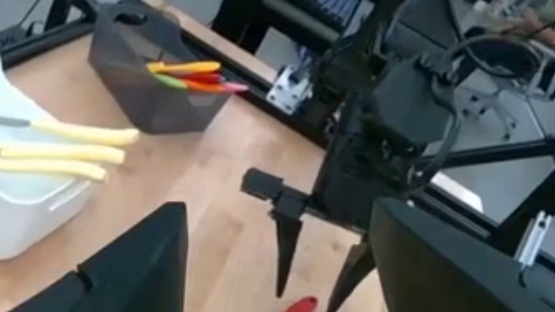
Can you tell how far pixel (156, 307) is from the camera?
7.9 cm
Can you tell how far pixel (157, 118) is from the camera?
66.1 cm
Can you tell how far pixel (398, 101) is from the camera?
41.8 cm
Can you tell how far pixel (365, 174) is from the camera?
45.5 cm
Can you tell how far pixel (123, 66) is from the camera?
67.5 cm
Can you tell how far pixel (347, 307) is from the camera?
62.3 cm
